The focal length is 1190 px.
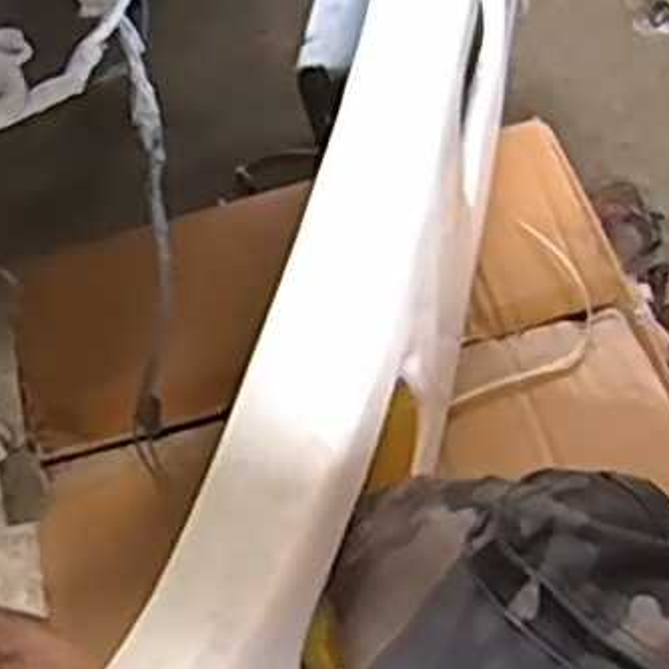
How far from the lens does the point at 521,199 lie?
867mm

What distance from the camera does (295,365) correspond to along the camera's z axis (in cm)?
56.6

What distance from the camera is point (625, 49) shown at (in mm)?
1167

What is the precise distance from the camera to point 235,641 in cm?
49.7

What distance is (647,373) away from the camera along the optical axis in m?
0.772

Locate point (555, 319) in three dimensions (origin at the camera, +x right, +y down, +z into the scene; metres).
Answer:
(0.153, -0.010, 0.812)

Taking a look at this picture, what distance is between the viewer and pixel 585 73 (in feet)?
3.767

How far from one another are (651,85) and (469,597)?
0.782 metres

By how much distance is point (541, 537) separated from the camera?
19.41 inches

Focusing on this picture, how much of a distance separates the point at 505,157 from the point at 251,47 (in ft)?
1.494

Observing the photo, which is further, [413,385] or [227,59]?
[227,59]

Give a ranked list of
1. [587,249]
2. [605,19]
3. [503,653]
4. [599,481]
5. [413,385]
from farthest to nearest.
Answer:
[605,19], [587,249], [413,385], [599,481], [503,653]

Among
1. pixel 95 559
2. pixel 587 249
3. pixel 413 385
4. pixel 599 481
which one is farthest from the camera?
pixel 587 249

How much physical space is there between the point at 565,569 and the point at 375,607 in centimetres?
8.6

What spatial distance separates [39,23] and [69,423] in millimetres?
626

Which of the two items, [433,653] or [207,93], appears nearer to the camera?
[433,653]

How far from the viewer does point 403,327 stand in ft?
1.989

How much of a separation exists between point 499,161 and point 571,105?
285 millimetres

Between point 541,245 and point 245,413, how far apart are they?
1.203ft

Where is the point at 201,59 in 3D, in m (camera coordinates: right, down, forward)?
(-0.138, -0.287, 1.250)

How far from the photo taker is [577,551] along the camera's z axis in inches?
19.32

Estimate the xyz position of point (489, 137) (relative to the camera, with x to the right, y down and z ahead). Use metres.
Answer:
(0.113, -0.143, 0.853)

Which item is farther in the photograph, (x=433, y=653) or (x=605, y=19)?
(x=605, y=19)
